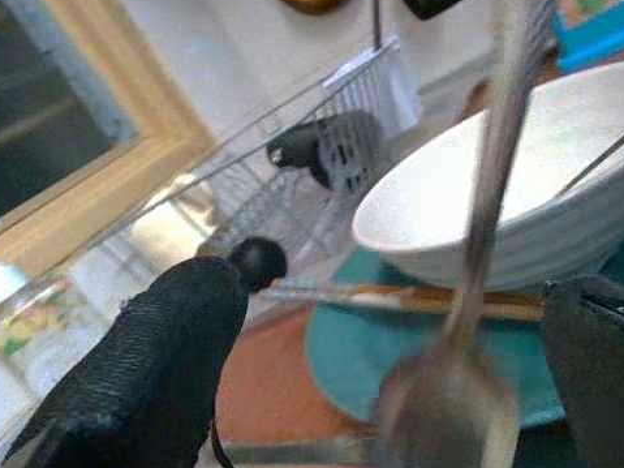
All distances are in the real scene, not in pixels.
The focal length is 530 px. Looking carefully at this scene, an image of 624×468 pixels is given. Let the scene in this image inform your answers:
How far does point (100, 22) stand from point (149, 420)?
75.9cm

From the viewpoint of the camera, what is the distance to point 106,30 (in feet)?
2.340

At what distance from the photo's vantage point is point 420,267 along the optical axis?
0.702 feet

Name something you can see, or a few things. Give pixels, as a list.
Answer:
- spoon [468,331]

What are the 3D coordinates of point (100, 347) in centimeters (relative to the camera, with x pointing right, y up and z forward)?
(-2.7, -1.5, 6.8)

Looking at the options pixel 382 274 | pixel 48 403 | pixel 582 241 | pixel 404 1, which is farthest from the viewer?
pixel 404 1

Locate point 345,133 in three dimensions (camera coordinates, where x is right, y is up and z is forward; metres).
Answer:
(0.035, 0.103, 0.543)

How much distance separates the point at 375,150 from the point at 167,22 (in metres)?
0.393

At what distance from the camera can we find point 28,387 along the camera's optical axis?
0.405 meters

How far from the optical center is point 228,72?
82.5 cm

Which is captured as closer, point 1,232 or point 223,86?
point 1,232

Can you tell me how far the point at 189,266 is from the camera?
0.299 feet

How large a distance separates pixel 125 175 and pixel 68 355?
1.037 ft

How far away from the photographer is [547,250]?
0.191 m

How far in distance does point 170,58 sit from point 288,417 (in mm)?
608

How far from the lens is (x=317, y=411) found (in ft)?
0.931

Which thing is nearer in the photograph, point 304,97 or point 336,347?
point 336,347

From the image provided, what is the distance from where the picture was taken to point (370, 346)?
0.889 feet
